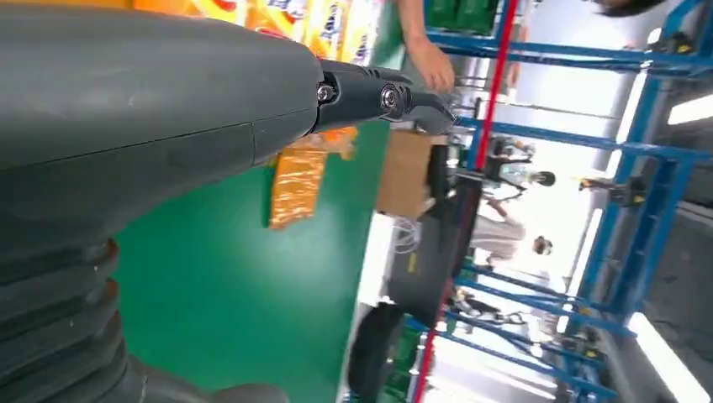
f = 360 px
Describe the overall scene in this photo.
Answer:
The view is turned sideways and shows a dark grey robot arm reaching over a green work surface with orange packages on it. A person's hand, a cardboard box and some dark equipment are near the far edge. Behind them is a bright indoor space with blue metal frames, a red bar and people in the background.
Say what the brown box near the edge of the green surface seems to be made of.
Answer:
It seems to be made of cardboard.
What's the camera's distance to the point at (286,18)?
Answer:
roughly 45.6 centimeters
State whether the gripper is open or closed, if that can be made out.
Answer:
I can't tell whether the gripper is open or closed, because its fingertips aren't clear in this view.
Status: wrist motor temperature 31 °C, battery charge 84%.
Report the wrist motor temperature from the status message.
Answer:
The wrist motor temperature is 31 °C.
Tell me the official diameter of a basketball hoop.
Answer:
A standard basketball hoop is 18 inches (about 46 cm) across on the inside.
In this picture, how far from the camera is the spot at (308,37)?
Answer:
roughly 51.7 centimeters
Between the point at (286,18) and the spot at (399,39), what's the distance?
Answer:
roughly 45.4 centimeters
